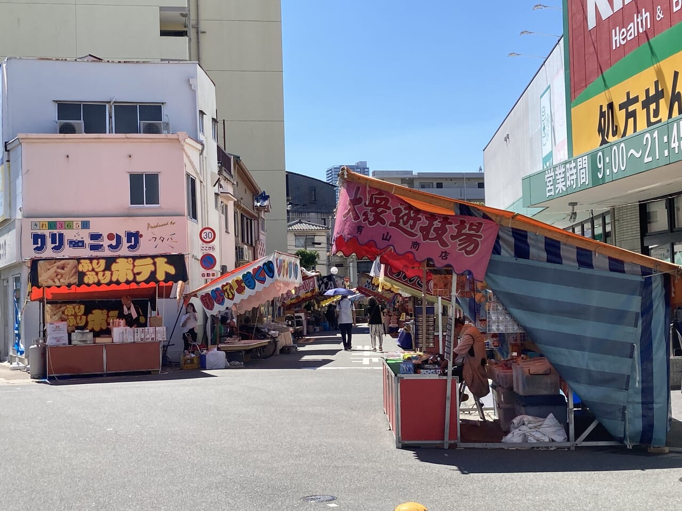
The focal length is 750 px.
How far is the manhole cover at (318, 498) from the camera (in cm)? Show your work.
Endpoints: (301, 499), (335, 498)
Real span ≈ 31.3 cm
Span in the image = √((335 - 301)² + (499 - 498)²) = 34 px
Depth = focal length · real span / span in the image = 750 · 31.3 / 34 = 690.4 cm
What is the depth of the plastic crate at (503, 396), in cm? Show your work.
Endpoints: (492, 394), (516, 394)
Real span ≈ 30.6 cm
Span in the image = 516 - 492 = 24 px
Depth = focal length · real span / span in the image = 750 · 30.6 / 24 = 956.2 cm
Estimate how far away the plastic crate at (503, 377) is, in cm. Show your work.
Endpoints: (490, 378), (513, 378)
Real span ≈ 30.2 cm
Span in the image = 513 - 490 = 23 px
Depth = focal length · real span / span in the image = 750 · 30.2 / 23 = 984.8 cm
